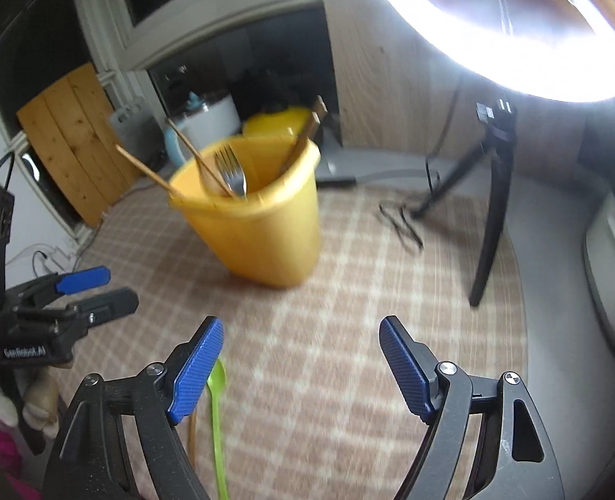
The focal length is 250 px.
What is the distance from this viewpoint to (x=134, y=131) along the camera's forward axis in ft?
1.815

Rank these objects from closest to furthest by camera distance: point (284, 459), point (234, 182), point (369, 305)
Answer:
1. point (284, 459)
2. point (369, 305)
3. point (234, 182)

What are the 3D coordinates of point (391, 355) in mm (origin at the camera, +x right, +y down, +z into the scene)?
(36, 45, 94)

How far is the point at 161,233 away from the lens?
39.9cm

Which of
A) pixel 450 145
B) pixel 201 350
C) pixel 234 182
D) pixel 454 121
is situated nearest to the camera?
pixel 201 350

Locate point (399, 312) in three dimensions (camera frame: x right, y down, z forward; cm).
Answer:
(9.7, 6.6, 24.0)

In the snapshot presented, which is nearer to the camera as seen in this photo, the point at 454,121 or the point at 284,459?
the point at 284,459

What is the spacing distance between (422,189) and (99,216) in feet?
2.566

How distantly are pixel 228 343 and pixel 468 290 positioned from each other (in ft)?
0.918

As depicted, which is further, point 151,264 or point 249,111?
point 249,111

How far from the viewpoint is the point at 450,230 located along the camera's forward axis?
0.960 ft

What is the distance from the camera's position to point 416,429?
0.161 metres

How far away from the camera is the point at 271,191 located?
17.5cm

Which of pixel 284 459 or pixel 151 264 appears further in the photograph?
pixel 151 264

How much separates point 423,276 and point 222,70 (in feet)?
2.169

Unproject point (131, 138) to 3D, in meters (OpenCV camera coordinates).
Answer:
(-0.536, -0.347, 0.551)

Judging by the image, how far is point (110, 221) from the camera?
19.30 inches

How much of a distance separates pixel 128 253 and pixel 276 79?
0.518m

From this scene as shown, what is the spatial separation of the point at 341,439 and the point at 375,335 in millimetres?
110

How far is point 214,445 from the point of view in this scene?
0.568ft

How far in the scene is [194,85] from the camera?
1.773ft

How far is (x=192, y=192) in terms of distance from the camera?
24.7 cm

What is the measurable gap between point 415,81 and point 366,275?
345mm
